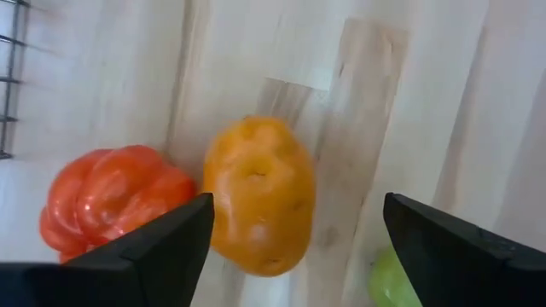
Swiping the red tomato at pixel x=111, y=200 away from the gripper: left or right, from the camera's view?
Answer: Left.
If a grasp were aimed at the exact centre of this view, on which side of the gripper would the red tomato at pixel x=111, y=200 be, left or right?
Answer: Left.
